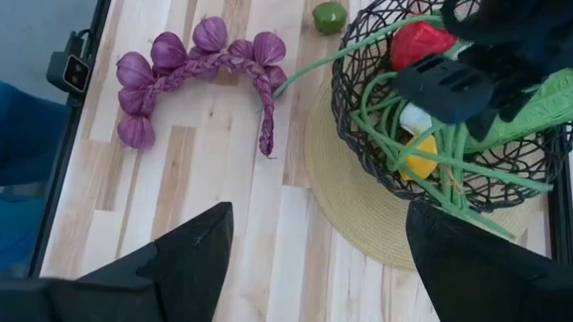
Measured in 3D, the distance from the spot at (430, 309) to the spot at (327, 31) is 44.4 centimeters.
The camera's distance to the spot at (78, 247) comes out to 45.3 centimeters.
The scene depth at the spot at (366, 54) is 50.0 centimeters.
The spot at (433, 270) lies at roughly 8.9 centimeters from the camera.
